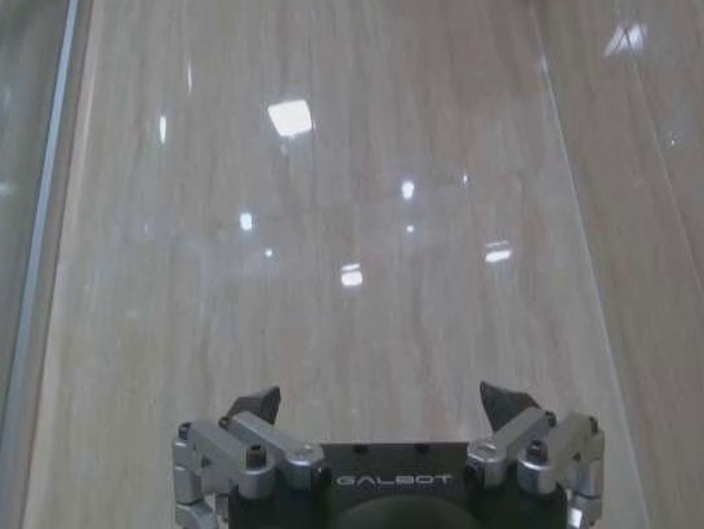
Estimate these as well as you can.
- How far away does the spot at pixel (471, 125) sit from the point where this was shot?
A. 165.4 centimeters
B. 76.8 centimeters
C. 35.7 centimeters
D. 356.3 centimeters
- B
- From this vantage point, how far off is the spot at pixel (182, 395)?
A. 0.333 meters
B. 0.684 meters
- B
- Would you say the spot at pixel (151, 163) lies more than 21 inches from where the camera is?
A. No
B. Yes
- B
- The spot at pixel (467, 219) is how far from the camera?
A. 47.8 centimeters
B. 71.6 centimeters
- B
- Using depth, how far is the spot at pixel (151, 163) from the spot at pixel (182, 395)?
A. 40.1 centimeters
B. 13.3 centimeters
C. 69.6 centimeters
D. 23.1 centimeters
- A
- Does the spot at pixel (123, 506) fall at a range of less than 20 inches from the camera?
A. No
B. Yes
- A
